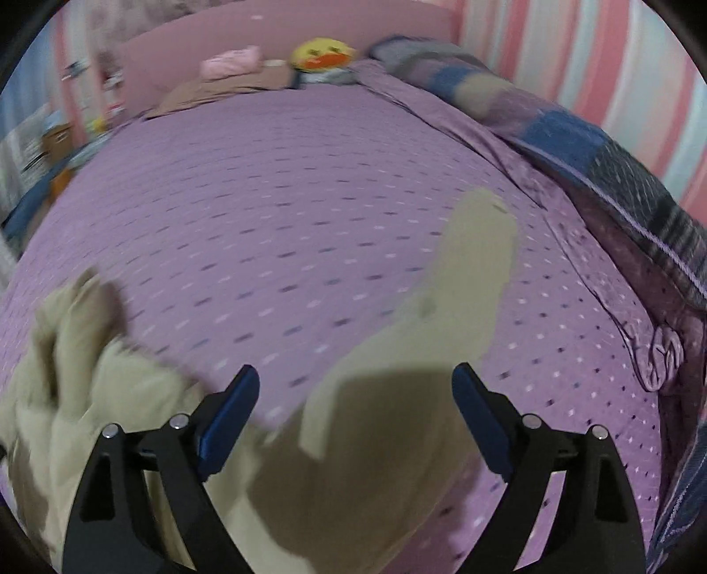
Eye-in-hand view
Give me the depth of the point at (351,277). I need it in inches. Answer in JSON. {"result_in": 12.6}
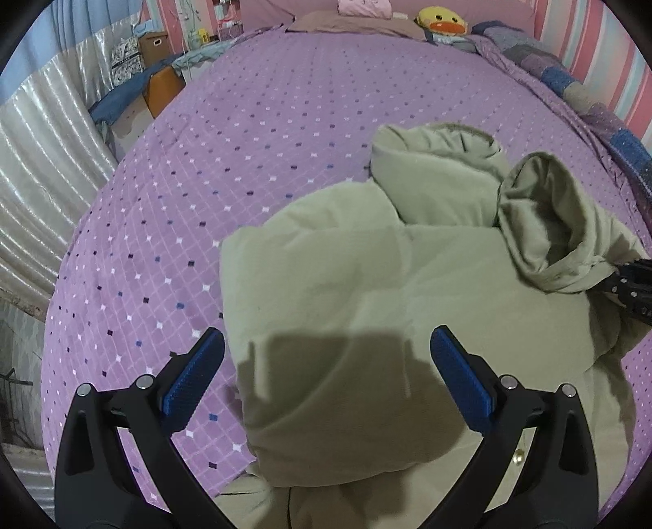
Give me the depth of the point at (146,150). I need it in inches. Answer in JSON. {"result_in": 11.5}
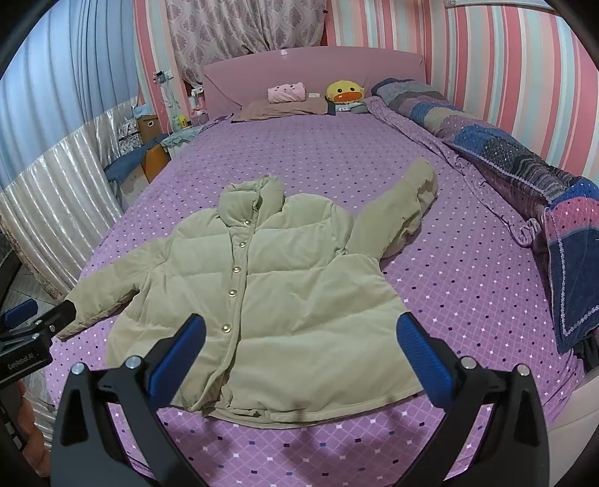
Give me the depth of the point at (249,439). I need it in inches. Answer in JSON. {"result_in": 9.6}
